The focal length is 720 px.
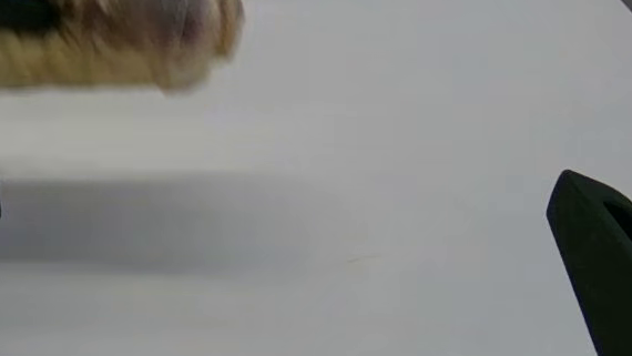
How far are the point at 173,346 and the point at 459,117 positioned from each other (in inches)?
8.32

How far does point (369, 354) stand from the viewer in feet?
0.940

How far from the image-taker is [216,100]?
15.97 inches

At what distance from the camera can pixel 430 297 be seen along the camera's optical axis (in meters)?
0.311

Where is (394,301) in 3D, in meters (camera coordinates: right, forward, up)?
(0.031, 0.308, -0.052)

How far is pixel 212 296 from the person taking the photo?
30.0 centimetres

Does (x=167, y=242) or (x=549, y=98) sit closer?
(x=167, y=242)

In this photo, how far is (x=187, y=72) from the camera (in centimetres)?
25.4

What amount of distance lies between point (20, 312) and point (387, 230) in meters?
0.168

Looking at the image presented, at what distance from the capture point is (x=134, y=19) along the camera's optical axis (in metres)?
0.236

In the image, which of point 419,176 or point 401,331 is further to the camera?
point 419,176

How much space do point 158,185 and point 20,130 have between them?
0.093 m

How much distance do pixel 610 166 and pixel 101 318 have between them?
0.263 meters

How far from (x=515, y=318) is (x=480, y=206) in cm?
6.6

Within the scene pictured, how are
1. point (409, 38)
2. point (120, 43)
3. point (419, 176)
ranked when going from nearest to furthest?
point (120, 43) → point (419, 176) → point (409, 38)

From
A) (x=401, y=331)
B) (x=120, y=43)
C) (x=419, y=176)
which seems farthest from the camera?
(x=419, y=176)

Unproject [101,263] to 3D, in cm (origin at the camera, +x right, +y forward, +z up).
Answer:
(-9.6, 30.7, -3.8)

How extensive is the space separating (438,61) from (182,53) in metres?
0.237

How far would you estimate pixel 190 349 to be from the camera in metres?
0.279

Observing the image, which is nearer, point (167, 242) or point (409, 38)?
point (167, 242)

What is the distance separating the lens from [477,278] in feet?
1.057

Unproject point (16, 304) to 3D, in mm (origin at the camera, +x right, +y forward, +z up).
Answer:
(-127, 286, -53)

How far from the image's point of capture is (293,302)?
11.90 inches
